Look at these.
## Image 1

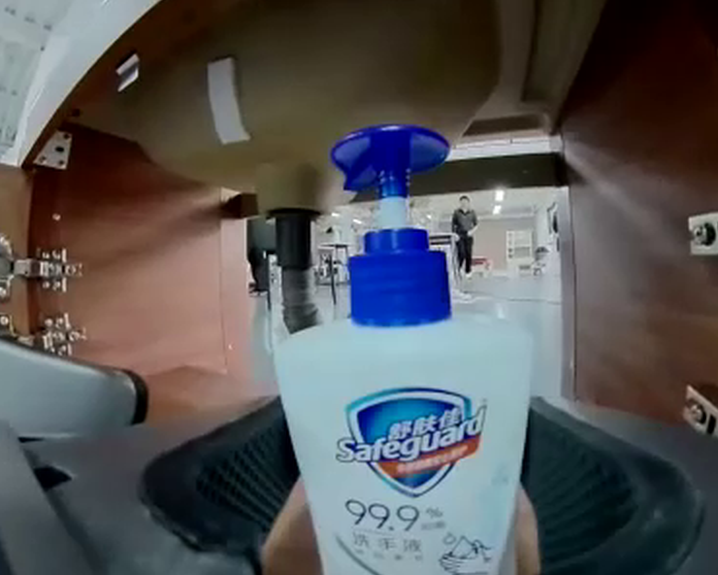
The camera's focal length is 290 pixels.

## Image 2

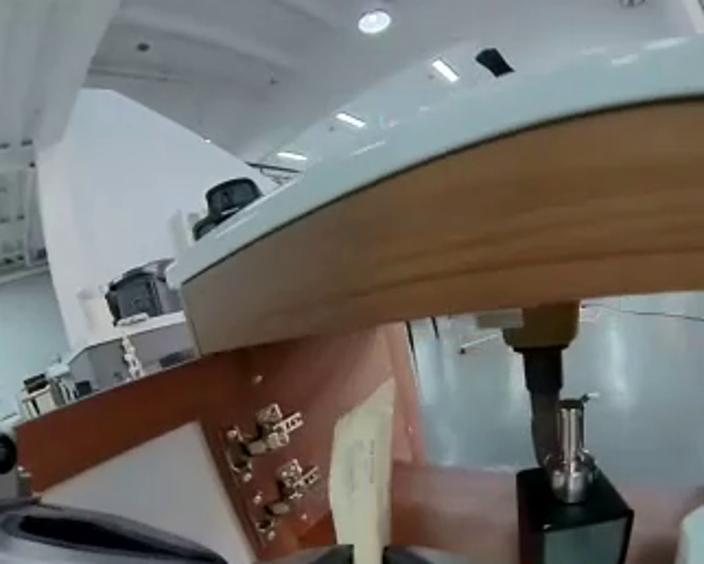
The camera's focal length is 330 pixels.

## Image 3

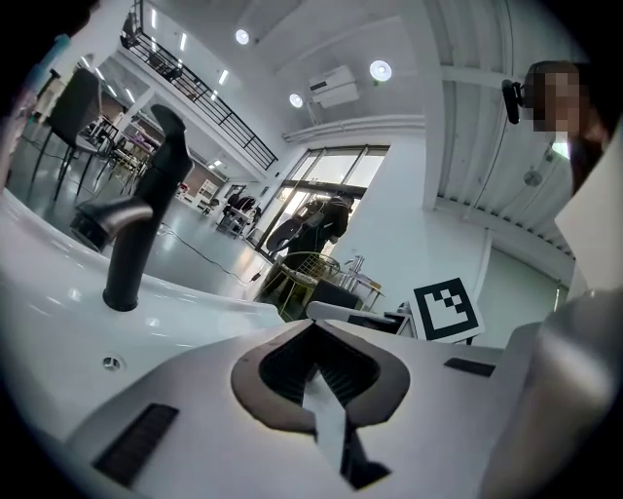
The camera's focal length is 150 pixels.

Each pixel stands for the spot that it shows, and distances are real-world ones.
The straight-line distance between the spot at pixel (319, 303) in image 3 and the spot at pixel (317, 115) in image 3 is 6121 mm.
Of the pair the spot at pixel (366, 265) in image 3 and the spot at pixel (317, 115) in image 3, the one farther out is the spot at pixel (317, 115) in image 3.
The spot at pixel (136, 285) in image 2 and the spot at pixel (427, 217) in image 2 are 2720 mm apart.
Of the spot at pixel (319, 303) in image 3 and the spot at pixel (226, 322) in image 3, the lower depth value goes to the spot at pixel (319, 303) in image 3.
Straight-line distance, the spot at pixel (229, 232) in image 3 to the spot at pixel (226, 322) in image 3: 4379 mm.
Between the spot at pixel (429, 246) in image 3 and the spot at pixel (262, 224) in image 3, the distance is 4469 mm.
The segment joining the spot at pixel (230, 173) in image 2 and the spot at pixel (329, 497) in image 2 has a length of 4919 mm.
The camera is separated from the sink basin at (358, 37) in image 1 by 133 mm.
